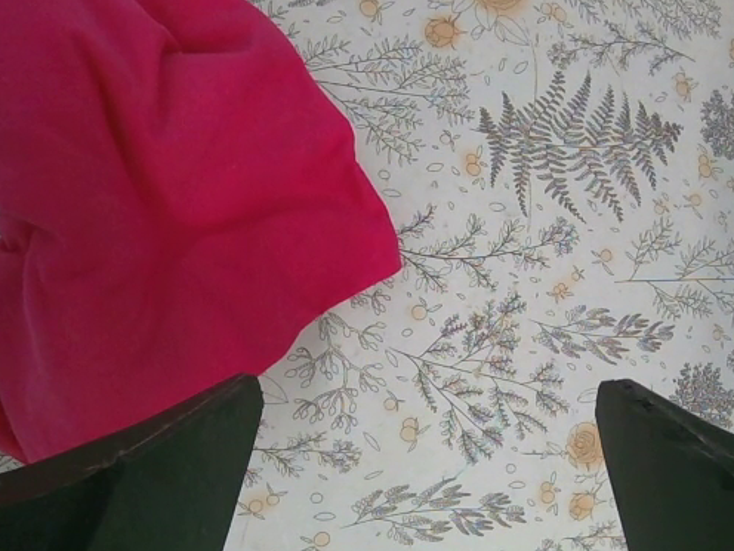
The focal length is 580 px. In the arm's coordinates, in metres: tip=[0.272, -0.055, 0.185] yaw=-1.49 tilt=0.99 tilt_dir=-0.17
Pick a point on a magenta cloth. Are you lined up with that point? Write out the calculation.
Magenta cloth: pixel (141, 177)
Going straight down, the gripper lands at: (316, 371)
Error right in the image ≈ -0.083 m
Error up in the image ≈ 0.081 m
Image right, in the arm's axes = (cos(yaw), sin(yaw)) = (cos(-1.49), sin(-1.49)) = (0.081, -0.997)
Image up, in the arm's axes = (-sin(yaw), cos(yaw)) = (0.997, 0.081)
Move = error right × image right + error up × image up = -0.083 × (0.081, -0.997) + 0.081 × (0.997, 0.081) = (0.074, 0.089) m
Target = tip + move = (0.272, -0.055) + (0.074, 0.089) = (0.346, 0.034) m
Distance to move = √(0.074² + 0.089²) = 0.116 m
Lined up (within 0.02 m)? 0.116 ≥ 0.02, so no
